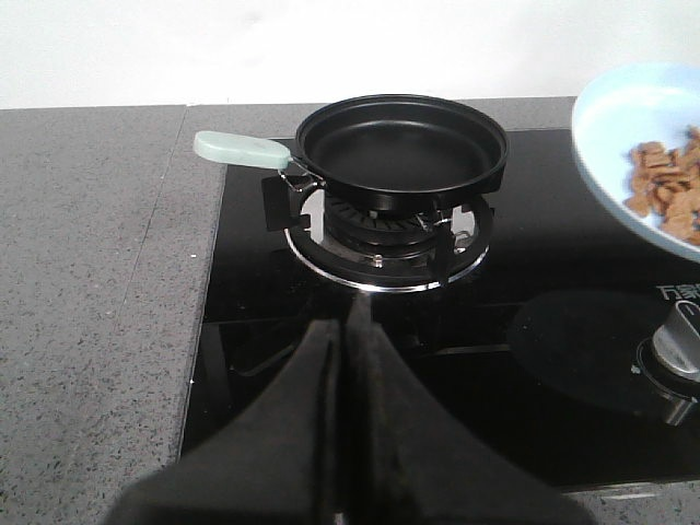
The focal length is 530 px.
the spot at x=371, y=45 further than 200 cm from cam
No.
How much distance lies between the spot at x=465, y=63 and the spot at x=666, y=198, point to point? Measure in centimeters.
39 cm.
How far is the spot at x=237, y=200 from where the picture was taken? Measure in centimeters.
50 cm.
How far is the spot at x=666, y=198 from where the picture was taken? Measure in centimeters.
33 cm.
